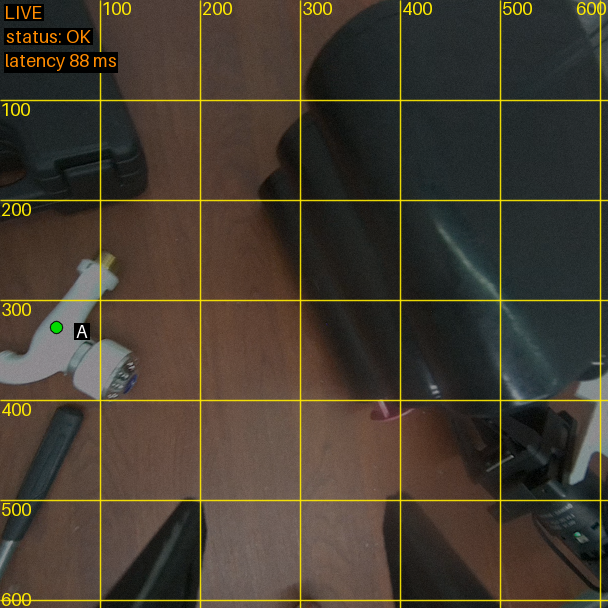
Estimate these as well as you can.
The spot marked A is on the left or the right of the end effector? left
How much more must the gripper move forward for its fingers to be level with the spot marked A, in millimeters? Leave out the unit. 144
